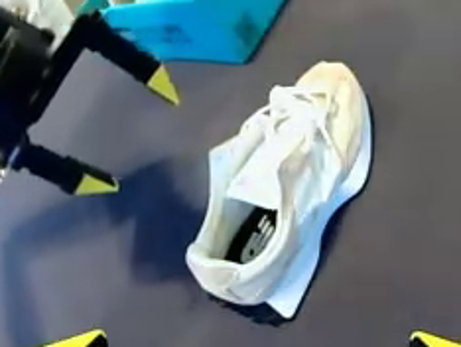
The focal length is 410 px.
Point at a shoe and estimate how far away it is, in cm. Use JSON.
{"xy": [282, 188], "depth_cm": 35.1}
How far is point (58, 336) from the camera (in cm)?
55.5
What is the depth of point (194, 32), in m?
0.577
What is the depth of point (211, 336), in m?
0.437
